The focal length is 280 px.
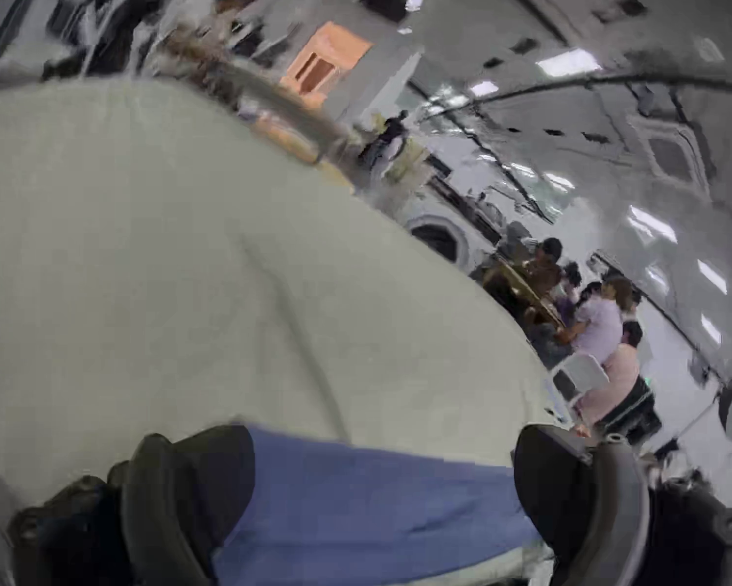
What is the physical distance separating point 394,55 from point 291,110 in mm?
5388

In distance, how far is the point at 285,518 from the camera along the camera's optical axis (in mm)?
149

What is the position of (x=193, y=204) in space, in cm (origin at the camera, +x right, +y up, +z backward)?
(-23.6, 12.1, -32.4)

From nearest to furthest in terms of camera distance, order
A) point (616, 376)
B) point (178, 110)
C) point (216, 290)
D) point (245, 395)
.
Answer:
point (245, 395) < point (216, 290) < point (178, 110) < point (616, 376)

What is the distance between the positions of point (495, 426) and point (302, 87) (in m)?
6.566

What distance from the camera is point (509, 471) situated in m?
0.340

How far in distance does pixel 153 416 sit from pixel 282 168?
68.7 centimetres

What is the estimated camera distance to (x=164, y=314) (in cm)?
20.1

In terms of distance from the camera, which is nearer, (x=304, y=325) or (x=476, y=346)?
(x=304, y=325)

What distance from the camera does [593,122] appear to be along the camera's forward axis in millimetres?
4659

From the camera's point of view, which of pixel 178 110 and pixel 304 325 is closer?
pixel 304 325

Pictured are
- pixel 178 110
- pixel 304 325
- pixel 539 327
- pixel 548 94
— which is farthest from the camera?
pixel 548 94

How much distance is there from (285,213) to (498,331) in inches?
32.22

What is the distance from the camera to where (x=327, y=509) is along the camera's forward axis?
16.8 centimetres

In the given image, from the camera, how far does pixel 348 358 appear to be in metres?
0.321

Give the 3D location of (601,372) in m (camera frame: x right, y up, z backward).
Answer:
(1.330, -0.450, -1.168)

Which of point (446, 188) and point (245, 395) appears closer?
point (245, 395)

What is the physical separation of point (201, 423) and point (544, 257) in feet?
6.680

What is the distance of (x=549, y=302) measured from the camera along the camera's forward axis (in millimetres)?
1648

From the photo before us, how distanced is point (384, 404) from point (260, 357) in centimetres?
14.9

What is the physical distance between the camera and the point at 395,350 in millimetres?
399

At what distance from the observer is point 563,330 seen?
148.6 cm

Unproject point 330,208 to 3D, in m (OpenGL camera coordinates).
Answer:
(-0.091, 0.213, -0.686)
